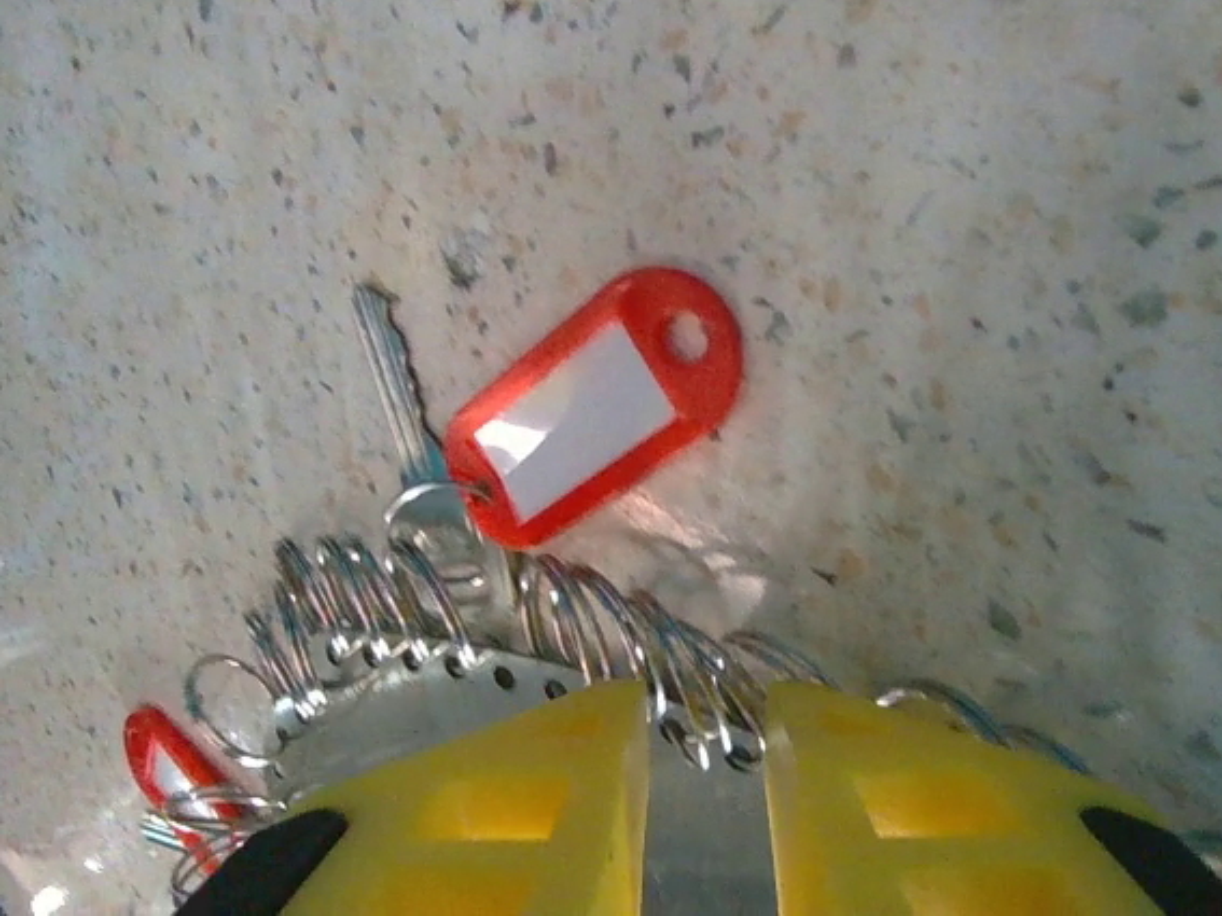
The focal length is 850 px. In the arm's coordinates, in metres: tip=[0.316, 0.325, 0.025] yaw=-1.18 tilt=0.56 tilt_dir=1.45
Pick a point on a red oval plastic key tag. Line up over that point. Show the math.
Red oval plastic key tag: at (634, 378)
Going straight down, the gripper lands at: (758, 665)
Gap right in the picture ≈ -0.016 m
Gap up in the picture ≈ 0.036 m
Picture right, in the arm's axes = (cos(yaw), sin(yaw)) = (cos(-1.18), sin(-1.18)) = (0.381, -0.925)
Picture up, in the arm's axes = (-sin(yaw), cos(yaw)) = (0.925, 0.381)
Move = gap right × picture right + gap up × picture up = -0.016 × (0.381, -0.925) + 0.036 × (0.925, 0.381) = (0.027, 0.029) m
New position = tip + move = (0.316, 0.325) + (0.027, 0.029) = (0.343, 0.354) m
Distance to move = √(0.027² + 0.029²) = 0.040 m
Lined up to begin with (within 0.02 m)? 0.040 ≥ 0.02, so no
